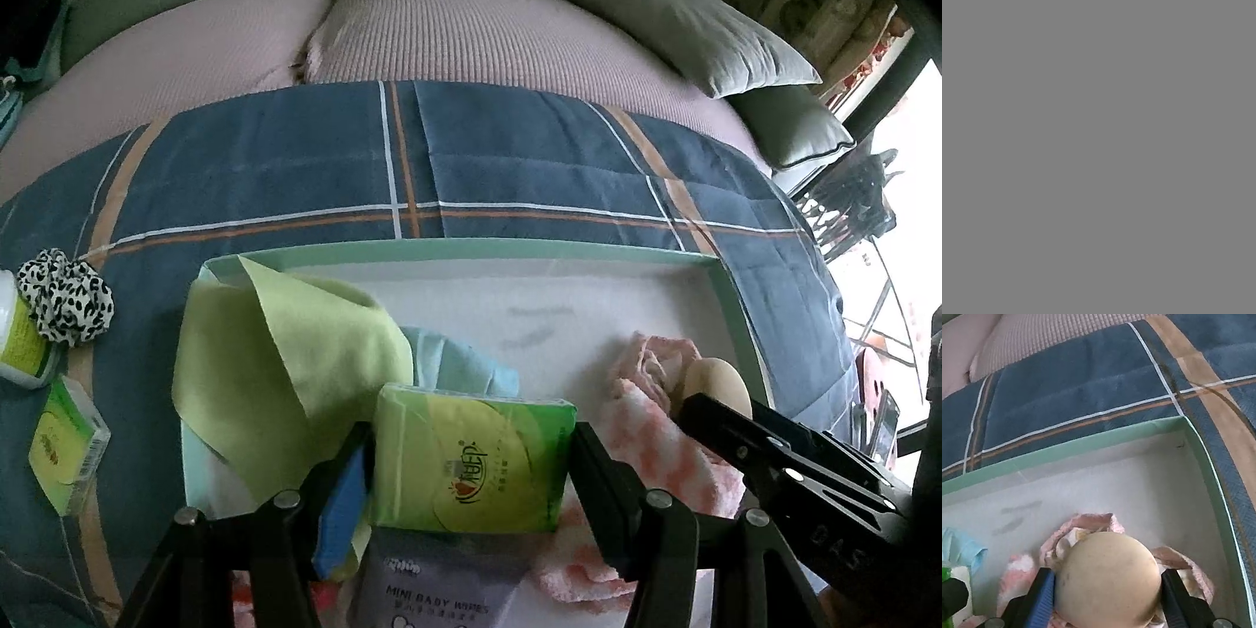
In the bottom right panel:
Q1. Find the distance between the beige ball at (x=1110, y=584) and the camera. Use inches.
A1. 4.0 inches

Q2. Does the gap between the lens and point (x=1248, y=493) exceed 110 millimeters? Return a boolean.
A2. true

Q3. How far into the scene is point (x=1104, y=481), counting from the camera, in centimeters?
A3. 18.0 centimeters

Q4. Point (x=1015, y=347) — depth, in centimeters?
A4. 36.5 centimeters

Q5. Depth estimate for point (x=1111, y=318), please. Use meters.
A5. 0.323 meters

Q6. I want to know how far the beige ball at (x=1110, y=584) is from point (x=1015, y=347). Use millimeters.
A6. 380 millimeters

